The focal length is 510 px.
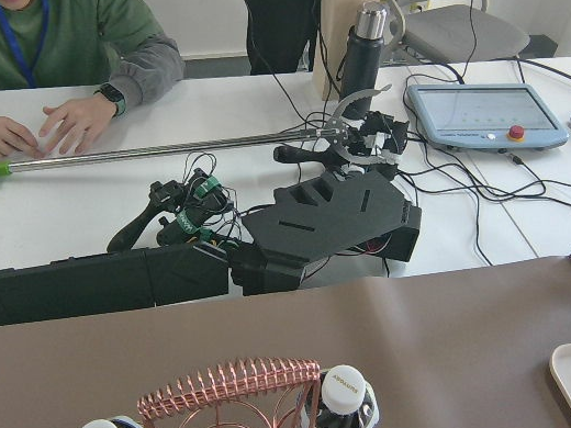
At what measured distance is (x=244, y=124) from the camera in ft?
3.560

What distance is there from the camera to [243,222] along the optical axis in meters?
0.730

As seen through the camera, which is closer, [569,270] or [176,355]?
[176,355]

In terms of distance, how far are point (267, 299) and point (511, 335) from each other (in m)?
0.309

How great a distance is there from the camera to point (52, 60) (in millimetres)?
1182

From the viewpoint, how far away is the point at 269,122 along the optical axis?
1.097 meters

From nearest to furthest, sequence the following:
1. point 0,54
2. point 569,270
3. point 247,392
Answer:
point 247,392, point 569,270, point 0,54

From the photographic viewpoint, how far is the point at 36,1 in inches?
42.97

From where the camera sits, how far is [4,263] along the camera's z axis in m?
0.797

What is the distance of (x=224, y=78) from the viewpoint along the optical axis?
1.202 metres

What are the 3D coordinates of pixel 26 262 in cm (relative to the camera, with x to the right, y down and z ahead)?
(-41.1, 7.8, 80.2)

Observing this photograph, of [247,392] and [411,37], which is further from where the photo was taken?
[411,37]

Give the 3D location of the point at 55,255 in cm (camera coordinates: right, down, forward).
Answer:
(-37.2, 6.7, 81.6)

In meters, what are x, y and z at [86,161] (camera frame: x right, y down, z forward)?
(-0.379, -0.099, 0.958)

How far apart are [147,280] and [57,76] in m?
0.774

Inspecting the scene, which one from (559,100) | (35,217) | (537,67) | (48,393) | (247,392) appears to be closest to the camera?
(247,392)

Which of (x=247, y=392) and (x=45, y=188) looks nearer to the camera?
(x=247, y=392)

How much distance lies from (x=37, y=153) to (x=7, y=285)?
414mm

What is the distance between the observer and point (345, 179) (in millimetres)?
808

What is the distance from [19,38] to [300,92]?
25.52 inches

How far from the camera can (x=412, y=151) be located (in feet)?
3.462

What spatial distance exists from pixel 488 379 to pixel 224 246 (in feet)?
1.311

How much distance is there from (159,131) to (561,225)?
79.3cm
